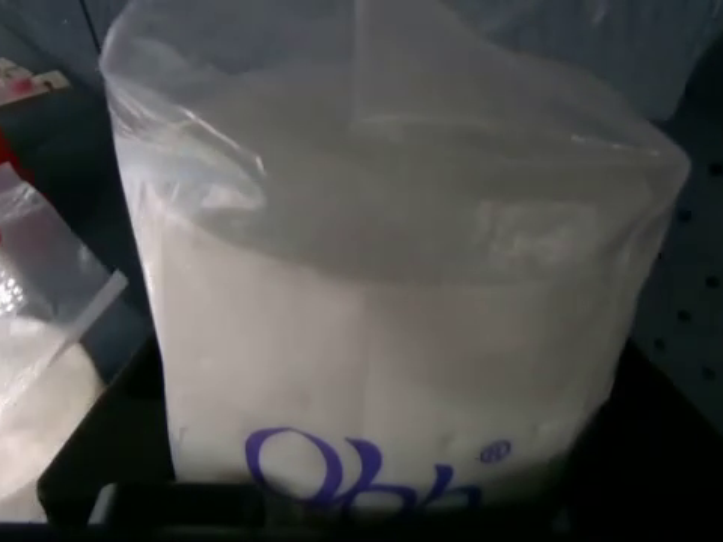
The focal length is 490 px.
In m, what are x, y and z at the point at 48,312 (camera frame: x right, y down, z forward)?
(-0.132, 0.018, 0.202)

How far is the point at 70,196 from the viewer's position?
0.469 meters

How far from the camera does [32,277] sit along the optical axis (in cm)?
21.4

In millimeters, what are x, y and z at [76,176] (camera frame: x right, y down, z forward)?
(-291, -96, 490)

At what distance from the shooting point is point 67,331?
0.196m

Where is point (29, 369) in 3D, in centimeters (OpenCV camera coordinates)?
(-12.3, 3.7, 17.7)

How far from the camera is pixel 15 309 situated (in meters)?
0.200

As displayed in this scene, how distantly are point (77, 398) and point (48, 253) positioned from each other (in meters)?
0.087

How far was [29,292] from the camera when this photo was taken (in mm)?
208

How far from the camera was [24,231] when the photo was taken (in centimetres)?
23.2

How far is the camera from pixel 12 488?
15.6cm

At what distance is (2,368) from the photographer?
0.176 m

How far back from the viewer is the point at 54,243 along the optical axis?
0.230 m
